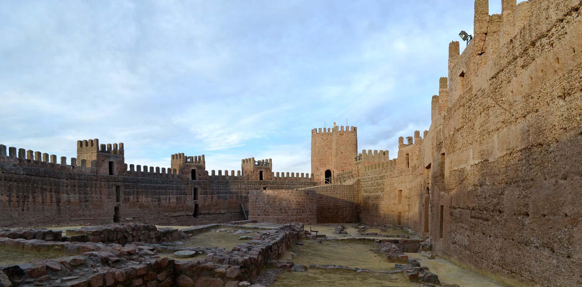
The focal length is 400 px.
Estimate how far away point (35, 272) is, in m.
5.016
